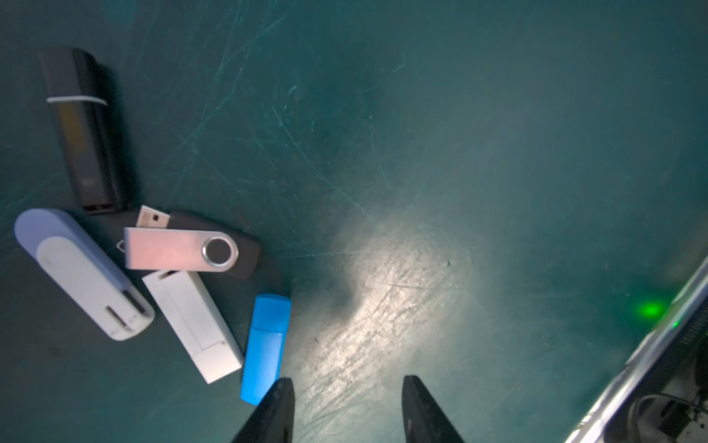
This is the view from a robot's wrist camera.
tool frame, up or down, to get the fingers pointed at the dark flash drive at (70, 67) up
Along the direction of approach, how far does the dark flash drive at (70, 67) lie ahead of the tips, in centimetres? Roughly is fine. 5
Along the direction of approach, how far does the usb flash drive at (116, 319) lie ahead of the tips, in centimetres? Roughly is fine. 2
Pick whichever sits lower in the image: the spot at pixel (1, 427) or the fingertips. the spot at pixel (1, 427)
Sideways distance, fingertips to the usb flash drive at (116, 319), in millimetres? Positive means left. +103
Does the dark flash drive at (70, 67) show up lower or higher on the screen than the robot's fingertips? higher
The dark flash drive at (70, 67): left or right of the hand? left
